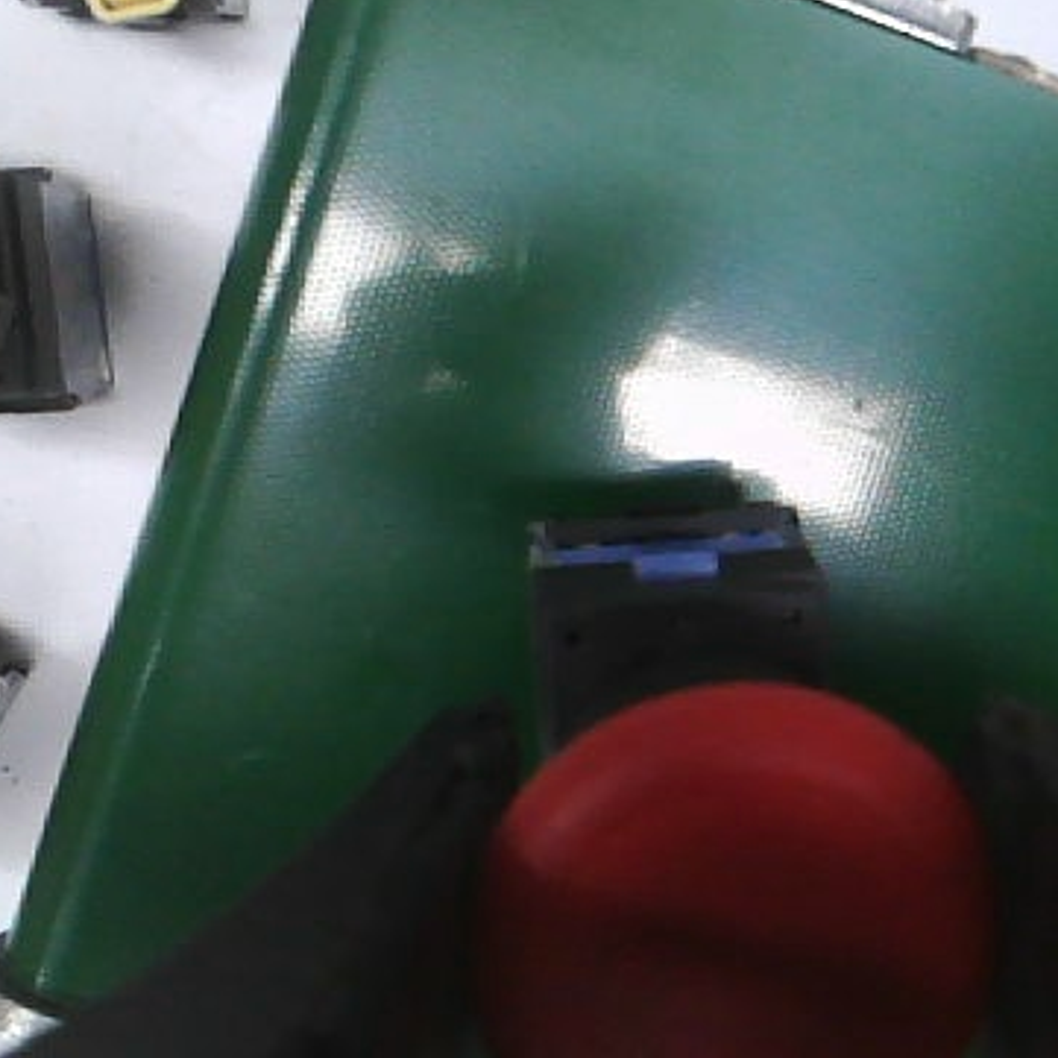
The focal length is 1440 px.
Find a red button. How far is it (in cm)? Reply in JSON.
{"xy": [740, 939], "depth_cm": 10.3}
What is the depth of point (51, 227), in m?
0.218
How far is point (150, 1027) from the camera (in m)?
0.068
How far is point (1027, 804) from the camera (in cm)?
9.7
